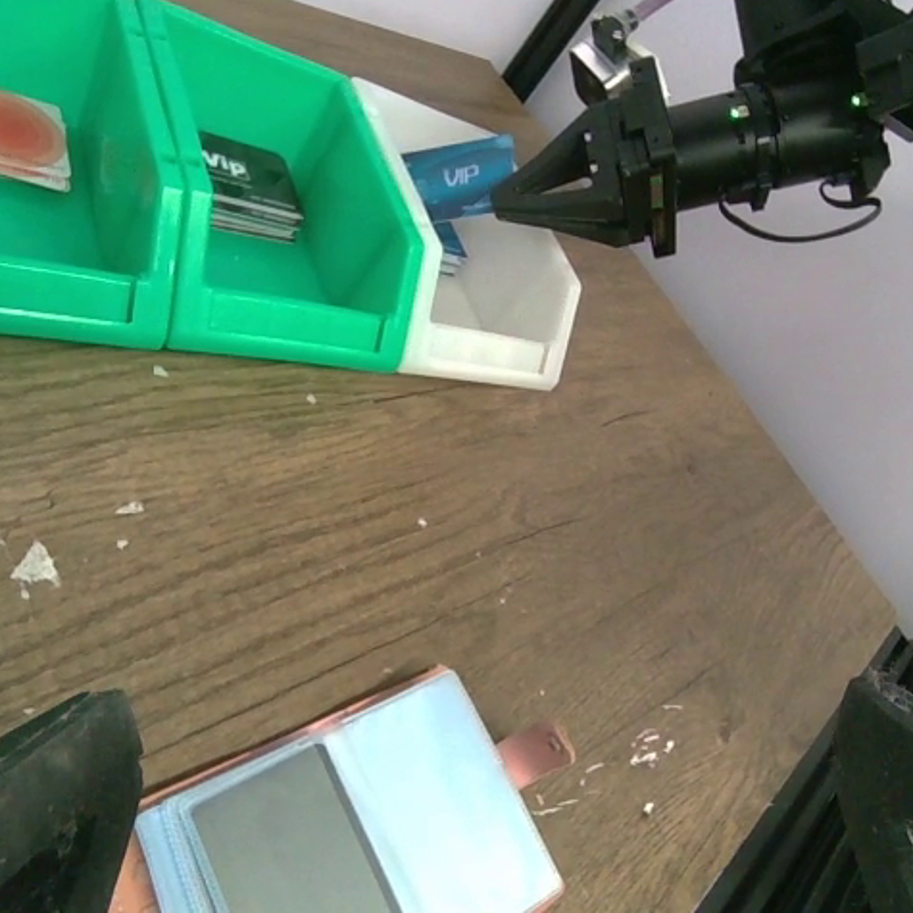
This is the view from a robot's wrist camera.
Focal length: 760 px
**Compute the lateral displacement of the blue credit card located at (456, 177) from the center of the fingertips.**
left by 1.7 centimeters

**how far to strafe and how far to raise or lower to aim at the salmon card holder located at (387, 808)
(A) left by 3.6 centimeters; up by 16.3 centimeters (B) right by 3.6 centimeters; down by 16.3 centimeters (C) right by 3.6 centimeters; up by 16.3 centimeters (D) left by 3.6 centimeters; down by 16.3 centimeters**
D

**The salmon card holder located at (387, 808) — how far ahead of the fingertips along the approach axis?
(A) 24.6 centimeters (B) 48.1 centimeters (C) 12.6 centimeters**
C

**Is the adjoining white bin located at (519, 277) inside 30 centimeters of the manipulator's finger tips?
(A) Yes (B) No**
B

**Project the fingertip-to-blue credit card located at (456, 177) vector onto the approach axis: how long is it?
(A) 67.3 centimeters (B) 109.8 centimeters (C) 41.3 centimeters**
C

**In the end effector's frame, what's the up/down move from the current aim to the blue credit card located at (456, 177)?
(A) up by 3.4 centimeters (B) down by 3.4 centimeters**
A

